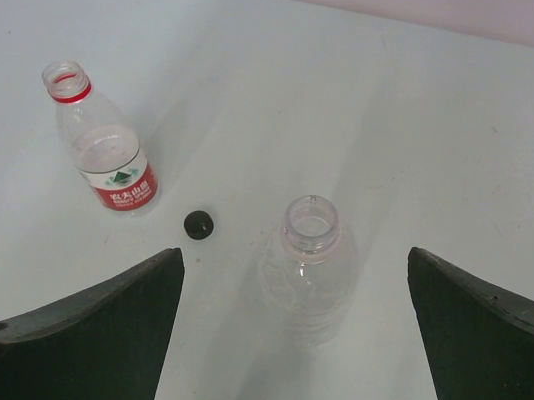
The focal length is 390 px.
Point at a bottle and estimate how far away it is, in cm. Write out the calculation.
Pixel: (99, 140)
Edge pixels: (60, 62), (136, 209)
Size in the image = sqrt((136 - 60)^2 + (209 - 62)^2) = 165 px
Physical size ≈ 15.5 cm
Depth = focal length * physical size / size in the image = 390 * 15.5 / 165 = 36.6 cm
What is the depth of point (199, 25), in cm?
58.9
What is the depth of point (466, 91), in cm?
51.4
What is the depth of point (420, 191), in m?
0.439
